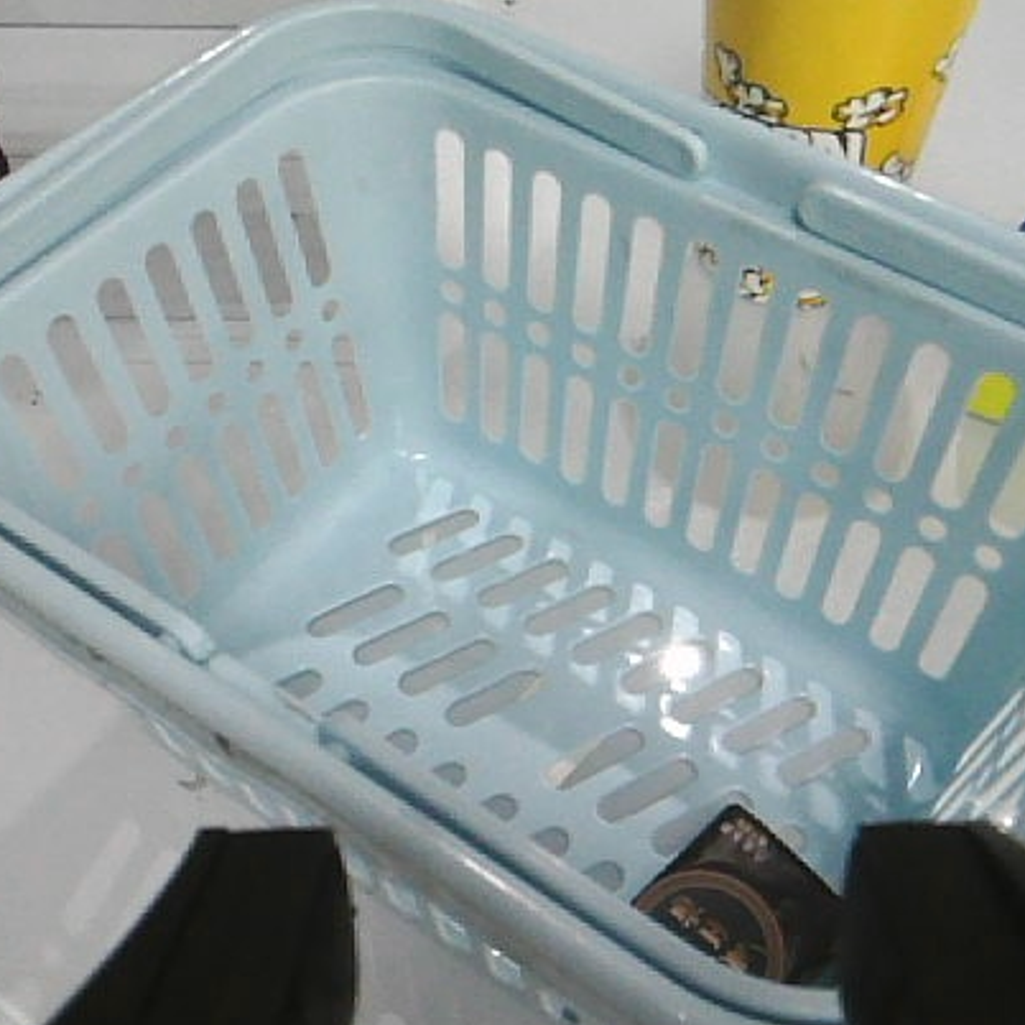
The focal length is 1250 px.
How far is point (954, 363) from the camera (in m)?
0.349
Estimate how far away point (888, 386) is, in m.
0.366
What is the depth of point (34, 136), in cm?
64.2
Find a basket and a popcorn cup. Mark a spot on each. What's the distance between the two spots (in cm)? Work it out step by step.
Basket: pixel (534, 467), depth ≈ 49.2 cm
Popcorn cup: pixel (845, 75), depth ≈ 47.2 cm
Difference in the image plane ≈ 18.6 cm
Depth difference = 49.2 − 47.2 = 2.0 cm
Distance = √(difference in the image plane² + depth difference²) = √(18.6² + 2.0²) = 18.7 cm
